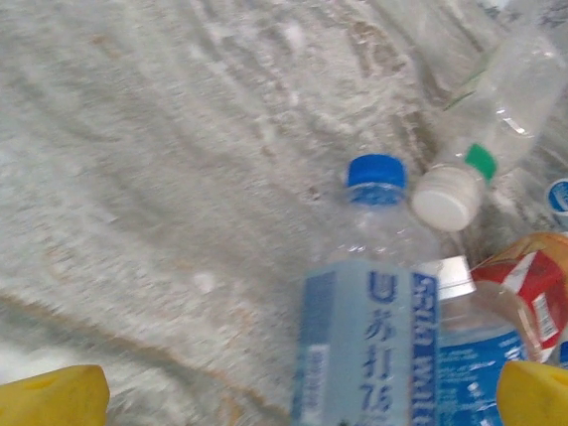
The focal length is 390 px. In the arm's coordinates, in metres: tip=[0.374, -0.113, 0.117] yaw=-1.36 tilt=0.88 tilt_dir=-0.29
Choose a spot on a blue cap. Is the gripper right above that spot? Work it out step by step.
Blue cap: pixel (372, 168)
Going straight down, the gripper lands at: (190, 372)
Error right in the picture ≈ 0.077 m
Error up in the picture ≈ 0.101 m
Picture right, in the arm's axes = (cos(yaw), sin(yaw)) = (cos(-1.36), sin(-1.36)) = (0.209, -0.978)
Picture up, in the arm's axes = (-sin(yaw), cos(yaw)) = (0.978, 0.209)
Move = error right × picture right + error up × picture up = 0.077 × (0.209, -0.978) + 0.101 × (0.978, 0.209) = (0.115, -0.054) m
Goal = tip + move = (0.374, -0.113) + (0.115, -0.054) = (0.489, -0.167) m
Distance to move = √(0.115² + (-0.054)²) = 0.127 m
Lined up (within 0.02 m)? 0.127 ≥ 0.02, so no
